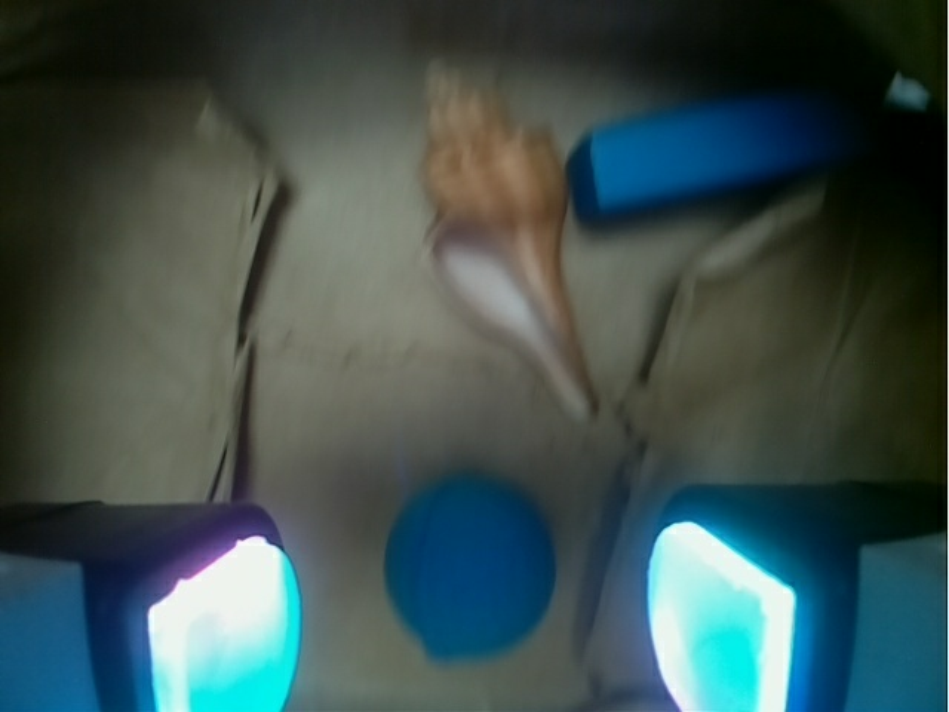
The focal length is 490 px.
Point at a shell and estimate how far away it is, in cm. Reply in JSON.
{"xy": [504, 245], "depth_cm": 10.3}
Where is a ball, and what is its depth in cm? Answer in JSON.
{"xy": [470, 564], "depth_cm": 10.4}
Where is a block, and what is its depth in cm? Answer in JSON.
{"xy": [712, 150], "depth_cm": 9.4}
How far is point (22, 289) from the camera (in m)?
0.121
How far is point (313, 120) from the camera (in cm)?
11.5
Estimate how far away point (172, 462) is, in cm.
12.7
